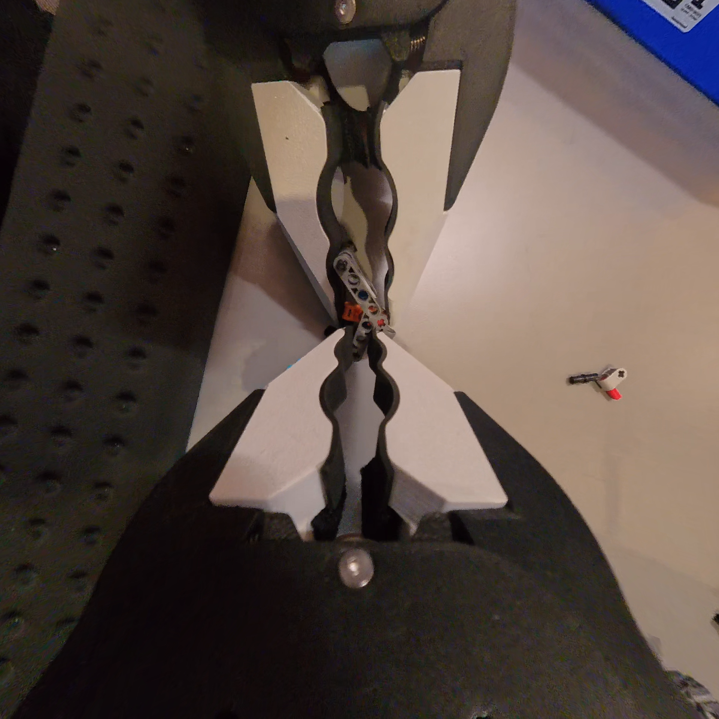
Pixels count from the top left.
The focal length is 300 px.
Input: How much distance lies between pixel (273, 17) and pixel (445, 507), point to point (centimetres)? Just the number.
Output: 14.0
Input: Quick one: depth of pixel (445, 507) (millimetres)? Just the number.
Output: 63
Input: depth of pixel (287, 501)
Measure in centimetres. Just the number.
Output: 6.4
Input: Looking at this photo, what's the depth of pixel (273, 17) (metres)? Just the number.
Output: 0.088
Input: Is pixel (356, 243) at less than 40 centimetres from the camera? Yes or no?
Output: yes
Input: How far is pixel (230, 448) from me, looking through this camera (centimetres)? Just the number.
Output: 7.4
